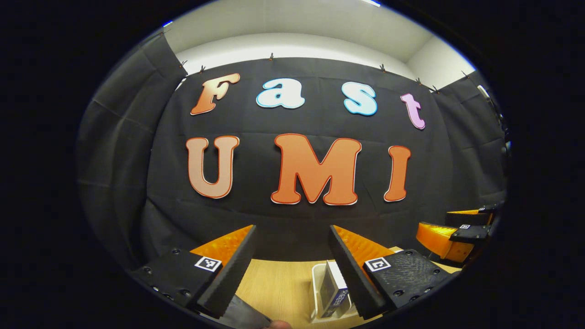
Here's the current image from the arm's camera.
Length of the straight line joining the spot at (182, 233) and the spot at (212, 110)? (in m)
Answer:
0.853
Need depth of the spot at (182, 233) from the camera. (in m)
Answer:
0.638
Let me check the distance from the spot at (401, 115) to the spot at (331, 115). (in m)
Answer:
0.443
